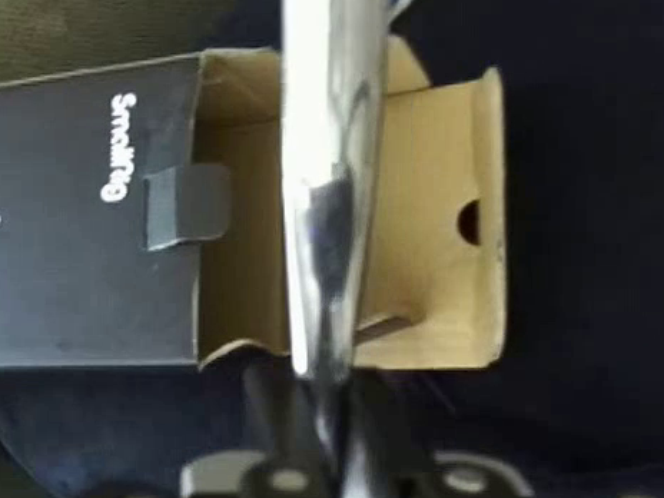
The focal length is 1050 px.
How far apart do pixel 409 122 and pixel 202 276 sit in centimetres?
8.8

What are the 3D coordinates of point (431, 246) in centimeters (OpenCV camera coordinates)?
(2.8, 0.0, 32.4)

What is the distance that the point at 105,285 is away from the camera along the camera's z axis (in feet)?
0.934

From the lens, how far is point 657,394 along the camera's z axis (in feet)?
0.998

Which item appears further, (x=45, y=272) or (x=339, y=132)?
(x=45, y=272)

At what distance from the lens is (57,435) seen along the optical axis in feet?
1.277

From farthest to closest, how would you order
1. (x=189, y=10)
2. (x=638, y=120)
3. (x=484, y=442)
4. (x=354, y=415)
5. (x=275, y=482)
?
(x=189, y=10) → (x=638, y=120) → (x=484, y=442) → (x=354, y=415) → (x=275, y=482)

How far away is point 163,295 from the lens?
0.279 m

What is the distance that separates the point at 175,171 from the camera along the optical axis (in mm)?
276

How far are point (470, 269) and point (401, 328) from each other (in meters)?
0.026

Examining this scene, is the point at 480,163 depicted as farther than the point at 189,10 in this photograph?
No

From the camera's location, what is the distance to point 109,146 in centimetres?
29.2

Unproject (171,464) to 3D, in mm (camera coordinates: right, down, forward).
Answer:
(-55, 75, 357)

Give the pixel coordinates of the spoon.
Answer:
[338,23]

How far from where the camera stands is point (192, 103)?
11.21 inches

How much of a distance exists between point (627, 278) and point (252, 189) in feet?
0.374

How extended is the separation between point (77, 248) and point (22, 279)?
20 millimetres

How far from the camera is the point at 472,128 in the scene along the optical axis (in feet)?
1.078
